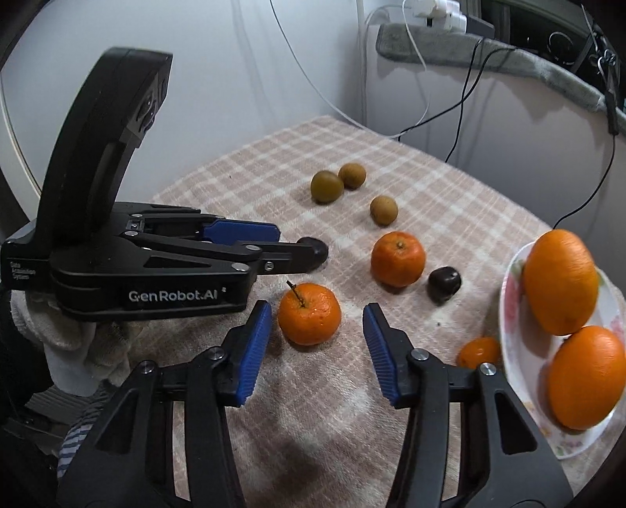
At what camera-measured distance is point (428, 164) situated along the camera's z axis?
26.7 cm

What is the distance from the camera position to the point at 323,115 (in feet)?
1.407

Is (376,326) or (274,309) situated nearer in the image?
(376,326)

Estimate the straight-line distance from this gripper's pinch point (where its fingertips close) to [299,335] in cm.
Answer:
1.7

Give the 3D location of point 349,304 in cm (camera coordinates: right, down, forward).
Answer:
(2.4, 4.0, 16.3)

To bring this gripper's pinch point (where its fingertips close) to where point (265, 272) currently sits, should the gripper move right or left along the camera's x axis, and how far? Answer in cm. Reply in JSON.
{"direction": "left", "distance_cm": 2.8}

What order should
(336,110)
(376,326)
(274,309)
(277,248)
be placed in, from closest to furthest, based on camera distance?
(376,326)
(277,248)
(274,309)
(336,110)

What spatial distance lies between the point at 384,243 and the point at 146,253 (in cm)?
13.9

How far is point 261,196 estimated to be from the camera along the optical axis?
25.4cm

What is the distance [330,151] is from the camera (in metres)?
0.310

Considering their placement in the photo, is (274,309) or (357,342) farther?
(274,309)

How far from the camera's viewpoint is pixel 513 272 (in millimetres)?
126

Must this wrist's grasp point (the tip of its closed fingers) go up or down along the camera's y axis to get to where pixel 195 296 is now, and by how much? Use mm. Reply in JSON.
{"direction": "up", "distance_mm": 18}

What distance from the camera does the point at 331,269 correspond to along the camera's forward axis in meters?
0.184

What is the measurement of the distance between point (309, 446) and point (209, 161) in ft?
1.232

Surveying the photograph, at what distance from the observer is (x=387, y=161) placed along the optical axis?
28.1 cm

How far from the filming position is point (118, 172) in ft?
0.249

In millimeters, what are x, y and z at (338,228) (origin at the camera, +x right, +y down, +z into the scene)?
(20, -16, 212)

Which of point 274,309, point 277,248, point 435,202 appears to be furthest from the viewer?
point 435,202

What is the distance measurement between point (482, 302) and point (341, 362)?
0.377 ft

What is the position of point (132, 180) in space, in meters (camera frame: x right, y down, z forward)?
(-0.266, -0.096, 0.263)

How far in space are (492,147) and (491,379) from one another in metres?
0.425

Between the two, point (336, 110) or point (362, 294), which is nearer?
point (362, 294)

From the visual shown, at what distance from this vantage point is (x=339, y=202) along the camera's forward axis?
0.776 feet

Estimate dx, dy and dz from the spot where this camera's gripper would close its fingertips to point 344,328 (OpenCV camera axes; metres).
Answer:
(0.018, 0.016, 0.021)

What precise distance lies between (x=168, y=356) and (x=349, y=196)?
220mm

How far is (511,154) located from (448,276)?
33.4 cm
